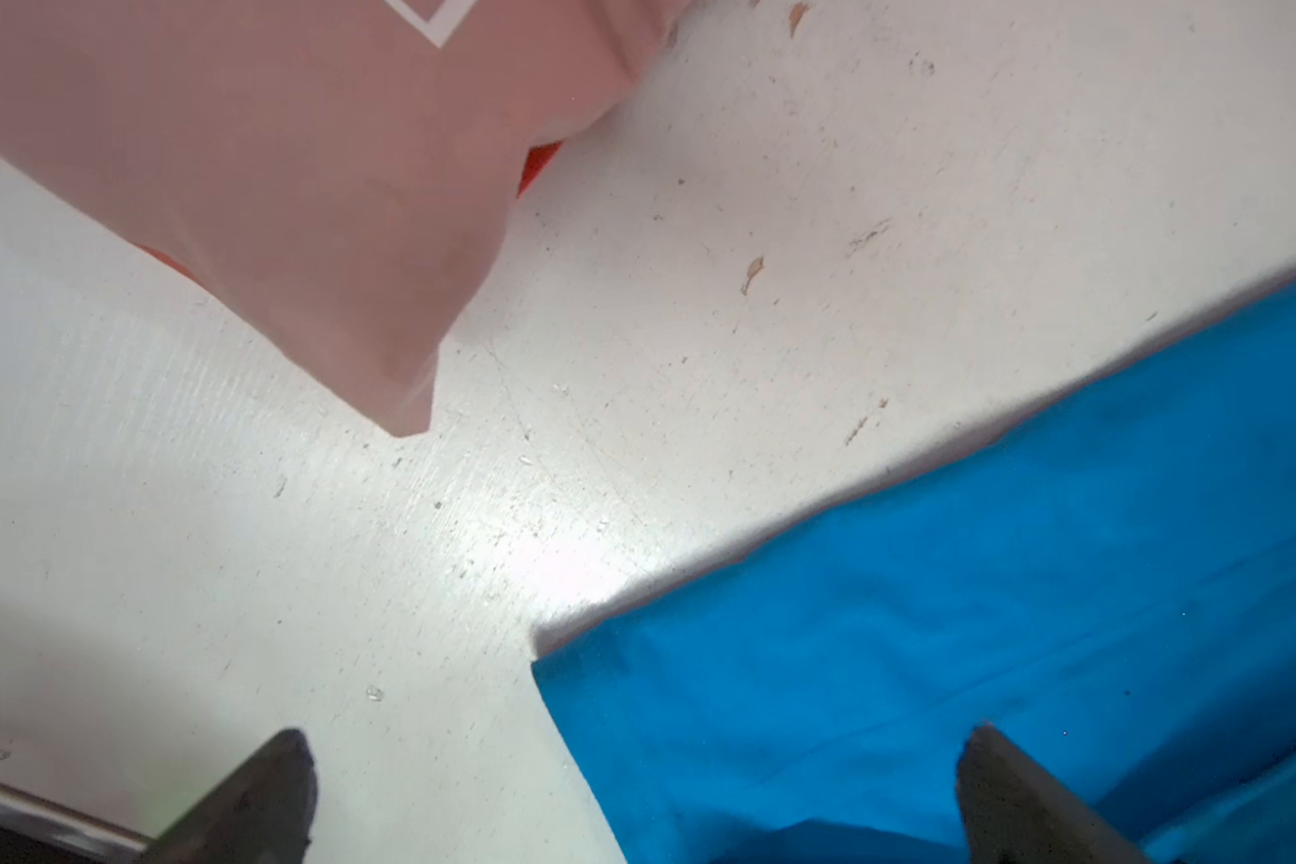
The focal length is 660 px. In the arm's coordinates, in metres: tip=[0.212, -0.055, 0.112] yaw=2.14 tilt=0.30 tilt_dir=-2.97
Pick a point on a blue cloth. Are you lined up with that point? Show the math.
Blue cloth: pixel (1233, 584)
Going straight down, the gripper lands at: (583, 505)
Offset right in the picture ≈ 0.225 m
Offset up in the picture ≈ -0.036 m
Picture right, in the arm's axes = (cos(yaw), sin(yaw)) = (cos(2.14), sin(2.14)) = (-0.539, 0.842)
Picture up, in the arm's axes = (-sin(yaw), cos(yaw)) = (-0.842, -0.539)
Move = offset right * picture right + offset up * picture up = 0.225 * (-0.539, 0.842) + (-0.036) * (-0.842, -0.539) = (-0.091, 0.209) m
New position = tip + move = (0.212, -0.055) + (-0.091, 0.209) = (0.121, 0.154) m
Length of the move = sqrt((-0.091)^2 + 0.209^2) = 0.228 m
Lined up (within 0.02 m)? 0.228 >= 0.02, so no
